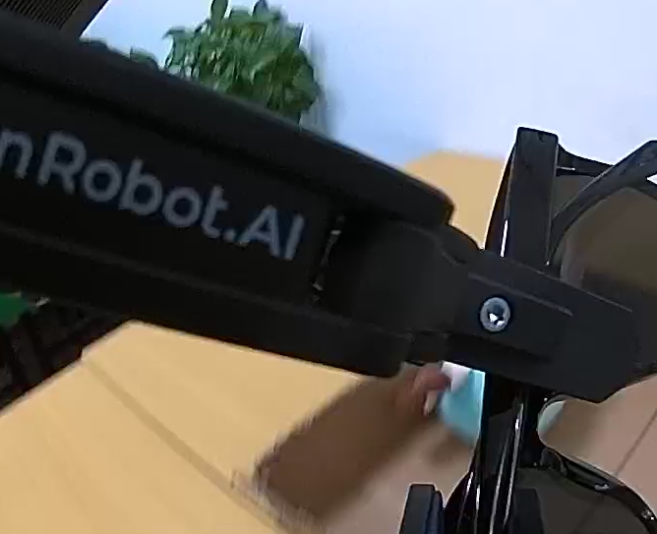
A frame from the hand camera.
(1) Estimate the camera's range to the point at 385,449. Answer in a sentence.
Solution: The distance between the camera and the point at 385,449 comes out to 0.474 m.
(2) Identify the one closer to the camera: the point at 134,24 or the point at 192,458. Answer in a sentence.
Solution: Comparing the point at 134,24 and the point at 192,458, the smaller distance from the camera belongs to the point at 192,458.
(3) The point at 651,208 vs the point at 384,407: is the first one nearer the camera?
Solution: Yes.
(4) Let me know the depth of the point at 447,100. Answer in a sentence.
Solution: The point at 447,100 appears at a camera distance of 1.133 m.
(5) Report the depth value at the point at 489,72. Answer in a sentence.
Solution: From the look of it, the point at 489,72 is 1.040 m from the camera.
